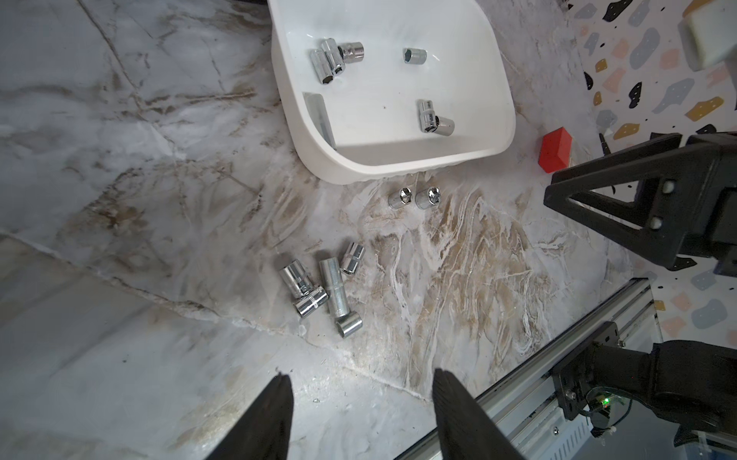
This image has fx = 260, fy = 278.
* **viewer distance to the spot at x=409, y=381:** 10 in
* **sensor-to-spot at x=243, y=346 distance:** 8 in
* **distance between the spot at x=669, y=106 and the spot at x=409, y=381:** 28 in
* **the spot at x=185, y=121 distance to camera:** 8 in
* **range to the spot at x=130, y=230:** 7 in
* **the spot at x=669, y=106 depth estimate:** 20 in
* **distance from camera to the spot at x=236, y=267:** 8 in
